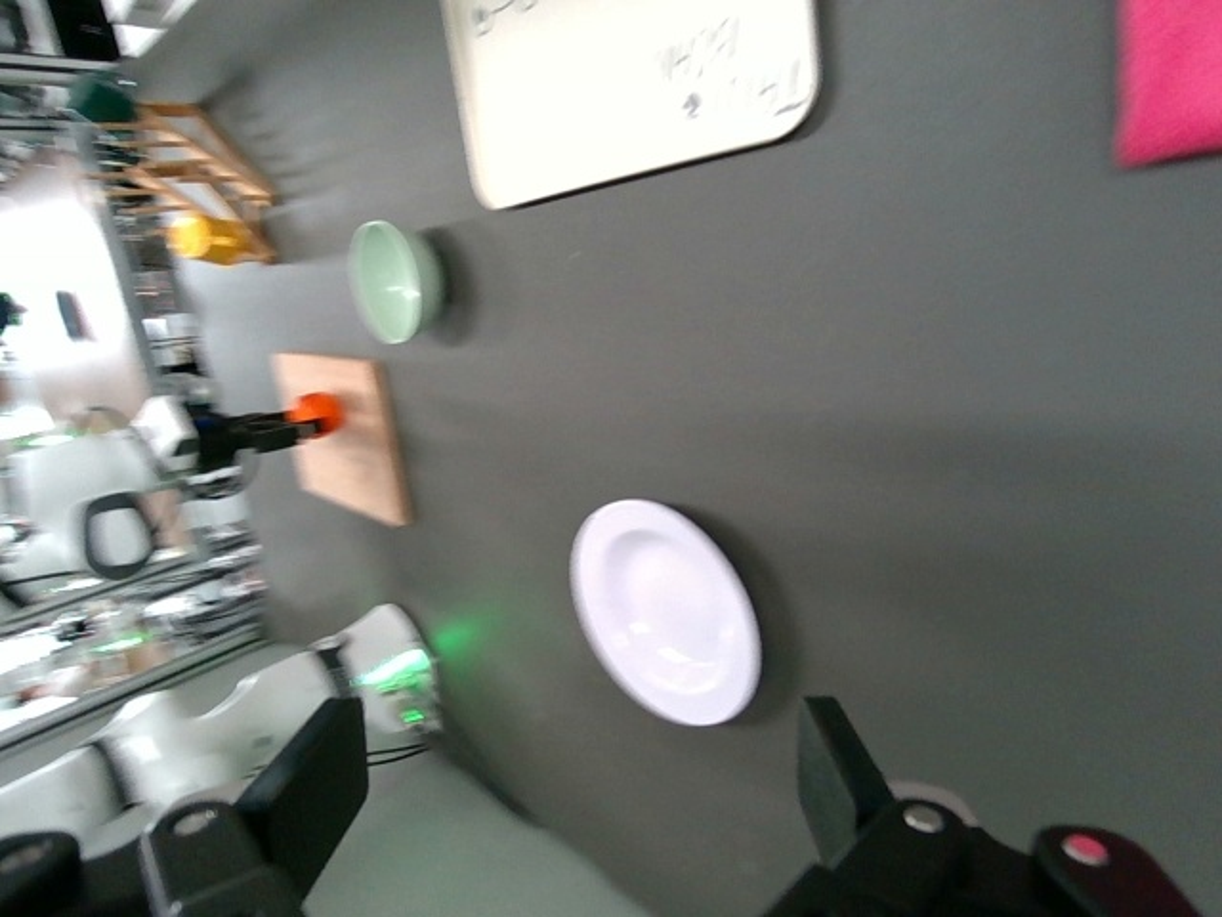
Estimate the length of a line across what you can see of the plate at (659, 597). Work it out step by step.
Physical size ≈ 22.0 cm
Edge pixels: (603, 506), (727, 719)
Size in pixels = sqrt((727 - 603)^2 + (719 - 506)^2) = 246 px
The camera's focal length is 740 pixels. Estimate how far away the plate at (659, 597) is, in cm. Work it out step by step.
Distance from the camera = focal length * physical size / size in pixels = 740 * 22.0 / 246 = 66.2 cm
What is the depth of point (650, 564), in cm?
70.8
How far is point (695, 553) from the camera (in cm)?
62.9
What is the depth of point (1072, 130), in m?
0.384
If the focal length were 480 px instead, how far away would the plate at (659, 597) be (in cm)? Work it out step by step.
Distance from the camera = focal length * physical size / size in pixels = 480 * 22.0 / 246 = 42.9 cm
